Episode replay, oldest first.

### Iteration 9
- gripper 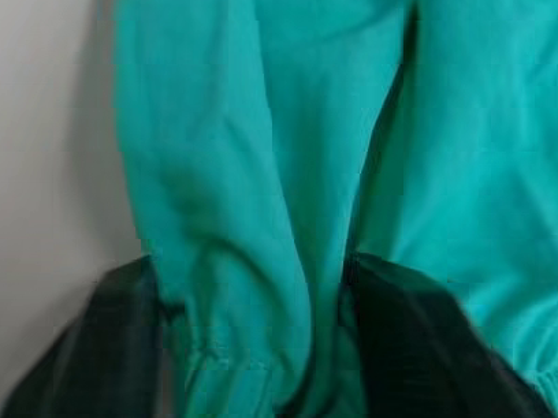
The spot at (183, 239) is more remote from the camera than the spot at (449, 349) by 2.0 centimeters.
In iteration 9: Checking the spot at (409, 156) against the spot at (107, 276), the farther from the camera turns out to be the spot at (409, 156).

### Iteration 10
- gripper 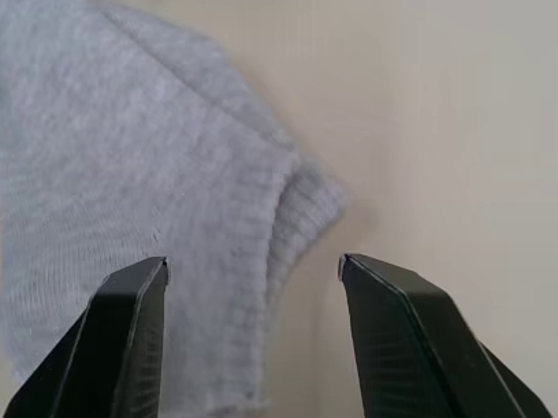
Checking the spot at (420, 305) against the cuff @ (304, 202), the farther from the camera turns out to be the cuff @ (304, 202).
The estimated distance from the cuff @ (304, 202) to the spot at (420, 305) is 5.6 centimeters.

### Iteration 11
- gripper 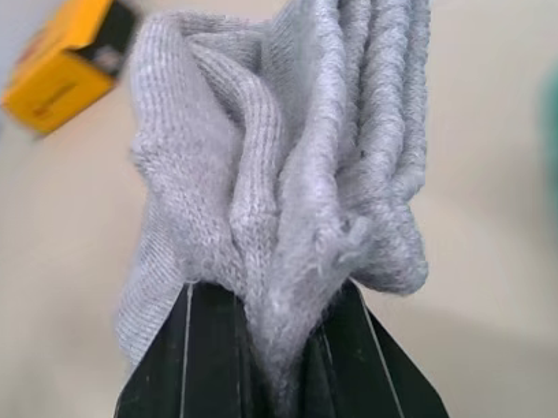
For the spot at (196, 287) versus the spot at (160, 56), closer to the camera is the spot at (196, 287).
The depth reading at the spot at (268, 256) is 7.1 centimeters.
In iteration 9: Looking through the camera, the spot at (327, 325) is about 9.2 centimeters away.
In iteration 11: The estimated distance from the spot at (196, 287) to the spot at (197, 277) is 0.4 centimeters.
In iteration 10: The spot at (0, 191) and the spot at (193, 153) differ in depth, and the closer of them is the spot at (193, 153).
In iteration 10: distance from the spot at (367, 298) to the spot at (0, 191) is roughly 14.7 centimeters
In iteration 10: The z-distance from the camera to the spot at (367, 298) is 8.9 centimeters.
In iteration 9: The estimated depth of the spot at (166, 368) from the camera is 8.6 centimeters.
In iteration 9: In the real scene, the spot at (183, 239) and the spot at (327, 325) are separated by 2.9 centimeters, point to point.
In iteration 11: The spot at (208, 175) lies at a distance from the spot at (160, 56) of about 2.7 centimeters.
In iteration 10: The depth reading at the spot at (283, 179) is 12.5 centimeters.
